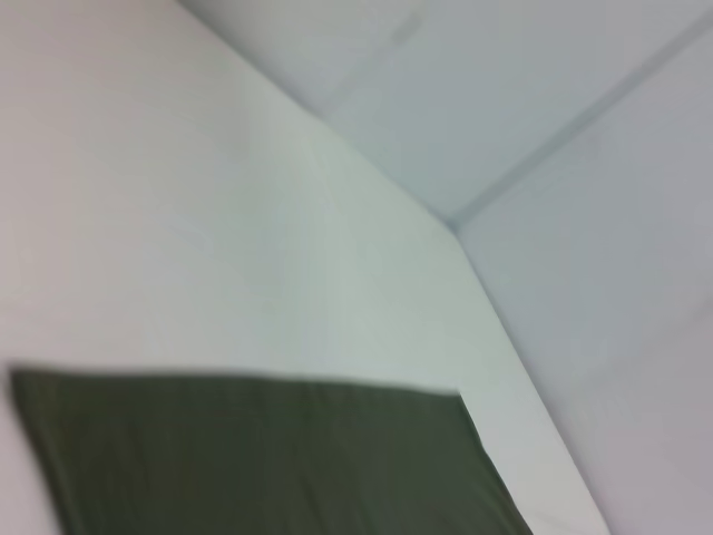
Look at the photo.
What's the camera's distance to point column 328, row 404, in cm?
52.5 cm
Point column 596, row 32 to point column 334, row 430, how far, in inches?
32.5 in
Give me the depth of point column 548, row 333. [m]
1.093 m
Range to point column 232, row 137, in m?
0.702 m
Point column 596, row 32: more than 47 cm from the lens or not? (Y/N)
Y
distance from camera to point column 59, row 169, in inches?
17.3 in
